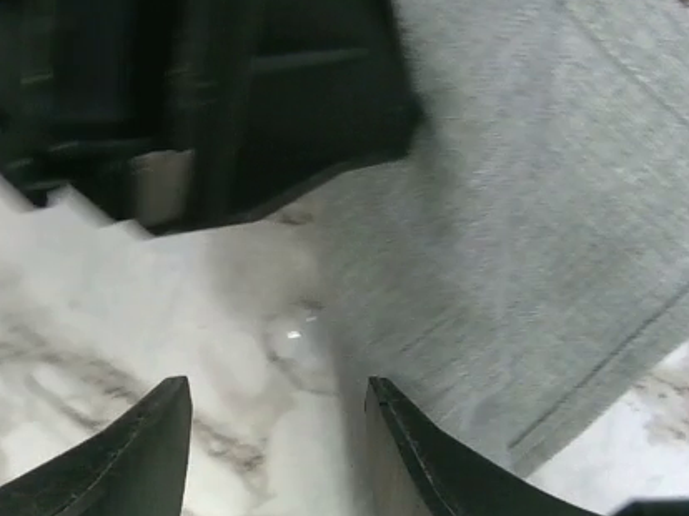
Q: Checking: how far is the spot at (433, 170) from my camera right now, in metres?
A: Roughly 0.183 metres.
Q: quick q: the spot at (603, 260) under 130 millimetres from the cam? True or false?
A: False.
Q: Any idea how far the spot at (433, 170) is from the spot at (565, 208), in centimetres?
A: Roughly 3.7 centimetres.
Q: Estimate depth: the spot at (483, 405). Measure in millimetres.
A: Roughly 200 millimetres.
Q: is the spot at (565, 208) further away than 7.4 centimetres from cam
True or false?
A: True.
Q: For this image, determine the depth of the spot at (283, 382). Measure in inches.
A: Roughly 8.0 inches.
